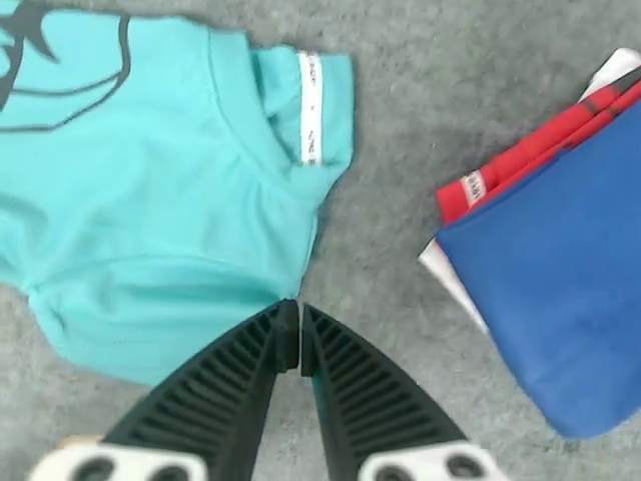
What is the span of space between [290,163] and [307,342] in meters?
0.135

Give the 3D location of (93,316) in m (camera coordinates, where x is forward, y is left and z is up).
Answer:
(0.239, 0.125, -0.040)

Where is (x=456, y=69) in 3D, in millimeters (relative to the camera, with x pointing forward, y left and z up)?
(256, -71, 97)

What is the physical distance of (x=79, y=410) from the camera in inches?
10.42

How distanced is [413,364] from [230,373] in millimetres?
206

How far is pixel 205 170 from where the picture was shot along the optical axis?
0.774 ft

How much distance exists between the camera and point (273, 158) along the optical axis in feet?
0.764

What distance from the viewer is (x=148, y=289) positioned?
0.799ft

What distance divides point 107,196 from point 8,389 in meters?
0.130

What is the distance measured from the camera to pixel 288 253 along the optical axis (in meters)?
0.247

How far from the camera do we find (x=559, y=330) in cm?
23.2

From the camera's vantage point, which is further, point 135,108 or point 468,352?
point 468,352

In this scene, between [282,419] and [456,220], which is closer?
[456,220]

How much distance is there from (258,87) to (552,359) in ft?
0.672

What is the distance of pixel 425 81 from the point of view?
25.5 centimetres

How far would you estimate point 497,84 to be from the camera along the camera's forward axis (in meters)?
0.261

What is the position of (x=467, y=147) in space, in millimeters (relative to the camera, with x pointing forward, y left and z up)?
(264, -80, 54)

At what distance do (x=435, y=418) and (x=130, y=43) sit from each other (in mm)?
221

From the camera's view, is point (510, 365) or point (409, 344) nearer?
point (510, 365)

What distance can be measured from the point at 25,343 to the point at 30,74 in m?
0.145

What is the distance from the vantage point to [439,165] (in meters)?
0.264
